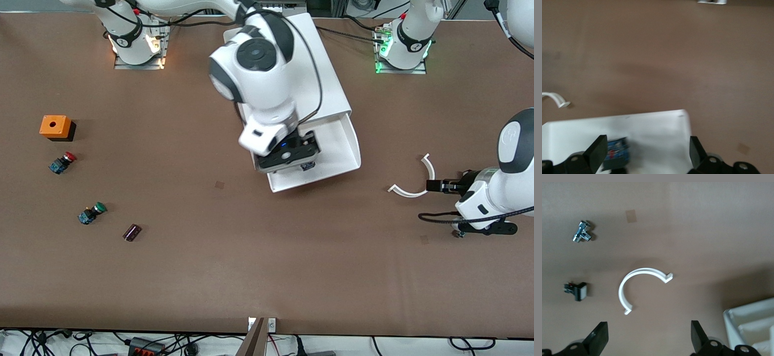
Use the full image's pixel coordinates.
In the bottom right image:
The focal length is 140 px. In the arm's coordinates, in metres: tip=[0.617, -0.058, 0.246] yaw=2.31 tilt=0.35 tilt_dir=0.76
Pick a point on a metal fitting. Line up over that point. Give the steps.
Metal fitting: at (581, 232)
Where the gripper would land: (654, 254)
Offset right in the image ≈ -0.179 m
Offset up in the image ≈ 0.066 m
Image right, in the arm's axes = (cos(yaw), sin(yaw)) = (cos(2.31), sin(2.31)) = (-0.674, 0.739)
Image up, in the arm's axes = (-sin(yaw), cos(yaw)) = (-0.739, -0.674)
Move = offset right * image right + offset up * image up = -0.179 * (-0.674, 0.739) + 0.066 * (-0.739, -0.674) = (0.072, -0.177) m
Target = tip + move = (0.617, -0.058) + (0.072, -0.177) = (0.689, -0.235) m
Length of the move = sqrt(0.072^2 + (-0.177)^2) = 0.191 m
Already lined up (within 0.02 m)? 0.191 >= 0.02, so no
